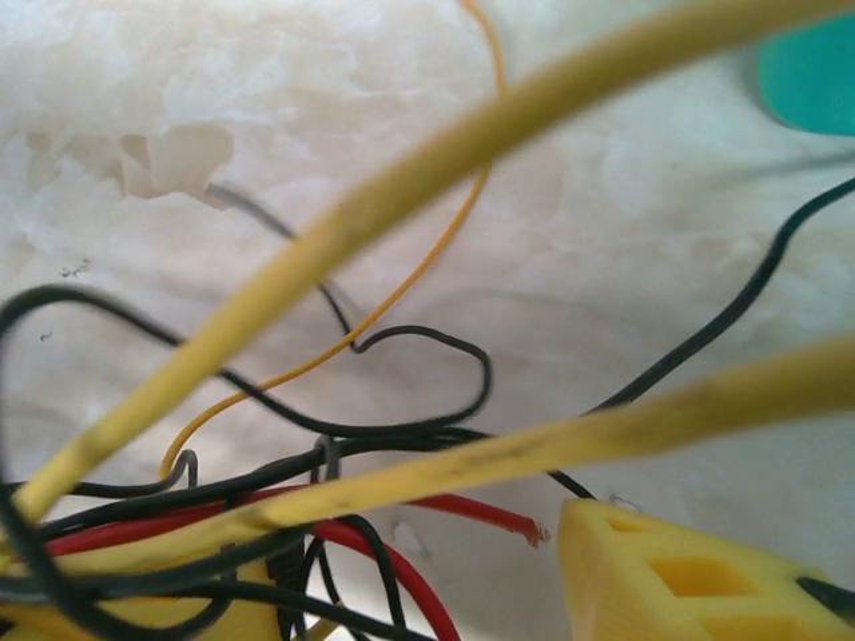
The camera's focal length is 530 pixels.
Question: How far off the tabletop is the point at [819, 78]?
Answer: 2.2 centimeters

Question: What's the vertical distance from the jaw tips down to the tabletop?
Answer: 3.4 centimeters

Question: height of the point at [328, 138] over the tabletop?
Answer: 0.0 centimeters

